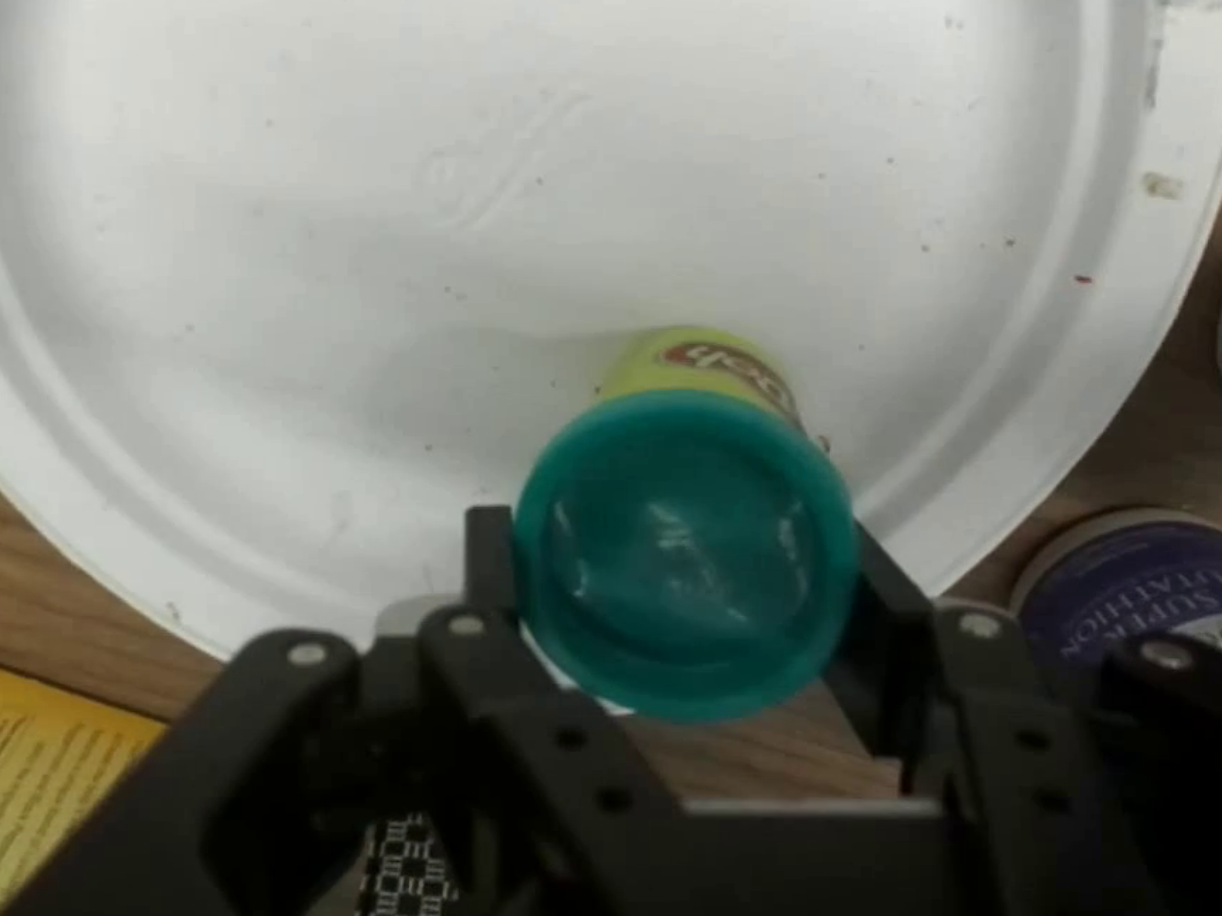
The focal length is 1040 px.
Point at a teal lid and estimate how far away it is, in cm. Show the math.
Pixel: (684, 527)
Opposite edges: (517, 554), (855, 554)
Apparent size = 855 - 517 = 338 px
Real size ~ 4.7 cm
Depth = focal length * real size / apparent size = 1040 * 4.7 / 338 = 14.5 cm
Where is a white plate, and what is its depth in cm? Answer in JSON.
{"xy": [293, 170], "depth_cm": 18.5}
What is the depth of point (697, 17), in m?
0.169
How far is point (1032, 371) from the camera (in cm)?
17.5
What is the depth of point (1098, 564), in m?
0.191
